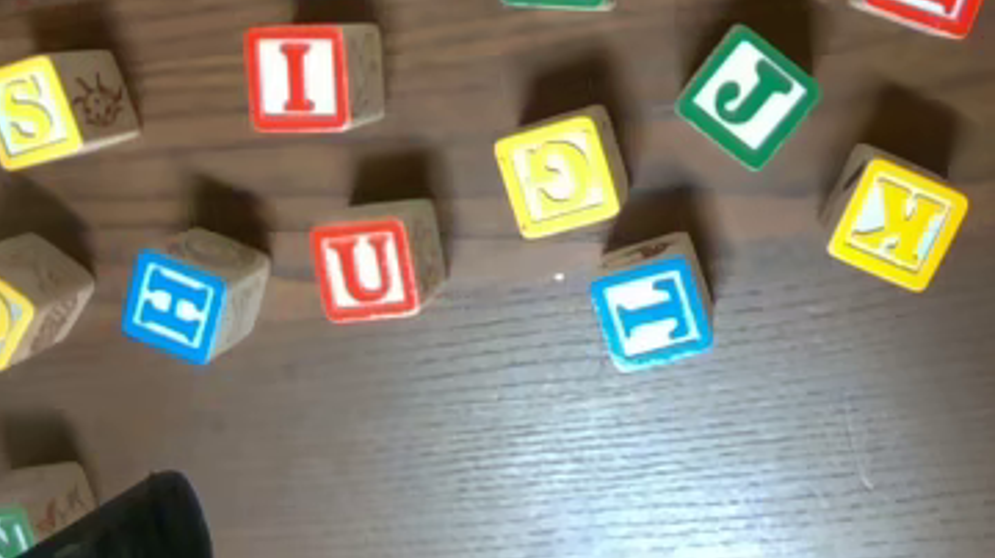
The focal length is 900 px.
Which half, top or bottom, does the yellow block at pixel (902, 214) occupy after the frame is given a three-quarter turn clockwise?
a: bottom
b: top
=> b
Would a hand coming straight in from the left edge of the frame pass the yellow block at pixel (902, 214)'s horizontal position before reaching the green-faced cube at pixel (750, 98)'s?
a: yes
b: no
=> b
If this picture were projected onto a screen, which side would the green-faced cube at pixel (750, 98) be on for the audience in front: right or left?
a: left
b: right
=> b
